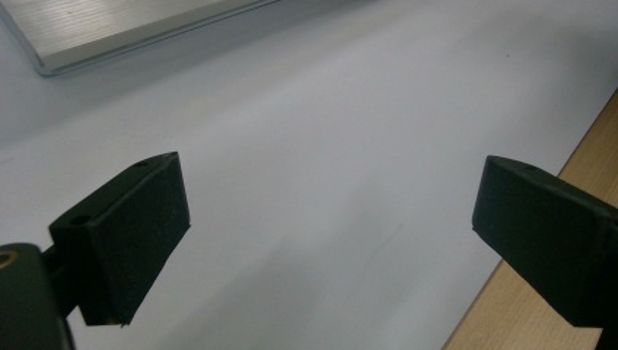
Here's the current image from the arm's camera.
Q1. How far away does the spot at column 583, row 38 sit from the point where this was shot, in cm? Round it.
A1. 30 centimeters.

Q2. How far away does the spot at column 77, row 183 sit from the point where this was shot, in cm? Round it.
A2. 15 centimeters.

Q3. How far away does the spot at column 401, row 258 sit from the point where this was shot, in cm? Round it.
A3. 15 centimeters.

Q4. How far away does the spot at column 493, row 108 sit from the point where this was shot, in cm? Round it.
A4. 22 centimeters.

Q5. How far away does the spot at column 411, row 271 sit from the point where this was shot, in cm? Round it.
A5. 15 centimeters.

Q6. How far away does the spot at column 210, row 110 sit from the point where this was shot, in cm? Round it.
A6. 19 centimeters.

